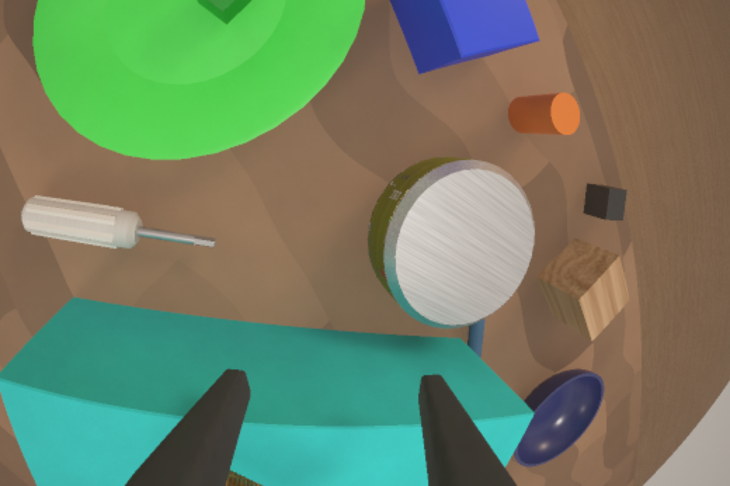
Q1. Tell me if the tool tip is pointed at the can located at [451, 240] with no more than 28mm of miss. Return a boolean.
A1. false

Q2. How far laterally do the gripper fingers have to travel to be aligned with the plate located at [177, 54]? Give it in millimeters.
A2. 76 to the left

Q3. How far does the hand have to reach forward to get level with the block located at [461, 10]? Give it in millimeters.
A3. 76

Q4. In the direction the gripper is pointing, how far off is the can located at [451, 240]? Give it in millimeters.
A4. 69

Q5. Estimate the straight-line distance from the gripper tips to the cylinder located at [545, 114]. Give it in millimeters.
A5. 160

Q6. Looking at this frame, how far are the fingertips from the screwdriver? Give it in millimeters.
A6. 127

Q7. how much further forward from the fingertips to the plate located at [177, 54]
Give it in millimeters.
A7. 83

